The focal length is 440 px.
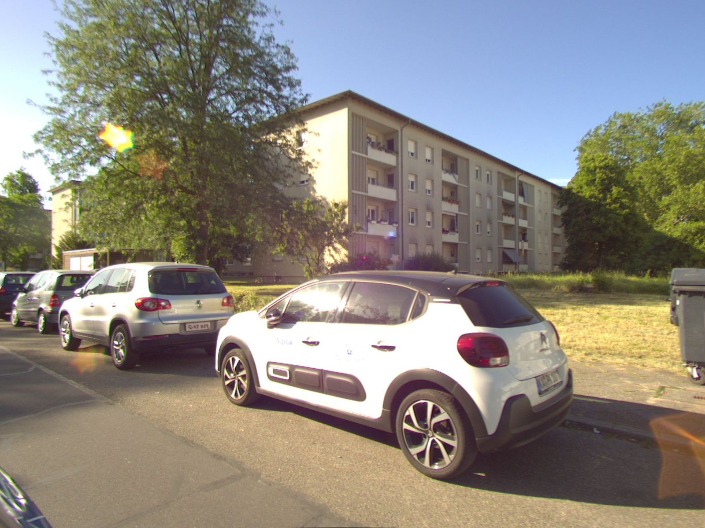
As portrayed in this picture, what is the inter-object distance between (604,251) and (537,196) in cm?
1988

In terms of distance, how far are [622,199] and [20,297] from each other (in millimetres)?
43383

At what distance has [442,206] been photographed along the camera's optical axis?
4005 cm

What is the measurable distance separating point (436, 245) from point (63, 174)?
91.6 ft

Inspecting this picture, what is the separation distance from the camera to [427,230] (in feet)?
124

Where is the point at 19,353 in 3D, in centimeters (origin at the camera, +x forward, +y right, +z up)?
(793, -605, -159)

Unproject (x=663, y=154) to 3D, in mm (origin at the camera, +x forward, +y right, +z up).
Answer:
(52361, 36795, 12583)

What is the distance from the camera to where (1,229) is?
5317 cm

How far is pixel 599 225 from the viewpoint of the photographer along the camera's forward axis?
127 ft

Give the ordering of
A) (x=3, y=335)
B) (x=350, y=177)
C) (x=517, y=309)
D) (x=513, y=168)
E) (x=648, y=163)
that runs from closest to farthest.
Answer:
(x=517, y=309)
(x=3, y=335)
(x=350, y=177)
(x=513, y=168)
(x=648, y=163)

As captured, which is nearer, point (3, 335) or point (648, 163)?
point (3, 335)

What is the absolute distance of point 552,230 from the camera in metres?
63.8

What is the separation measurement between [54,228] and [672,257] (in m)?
67.5

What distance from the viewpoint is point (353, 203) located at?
3099 cm

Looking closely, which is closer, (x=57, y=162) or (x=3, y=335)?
(x=3, y=335)

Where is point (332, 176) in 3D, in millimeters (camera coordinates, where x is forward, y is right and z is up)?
(31042, -1418, 6033)

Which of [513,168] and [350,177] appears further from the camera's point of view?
[513,168]

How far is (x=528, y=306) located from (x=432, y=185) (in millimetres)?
36281

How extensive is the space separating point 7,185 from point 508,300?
9136cm

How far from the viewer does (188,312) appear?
21.9ft

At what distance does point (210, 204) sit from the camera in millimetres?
19652

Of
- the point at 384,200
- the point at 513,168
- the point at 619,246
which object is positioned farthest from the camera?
the point at 513,168

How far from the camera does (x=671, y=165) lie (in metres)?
51.2
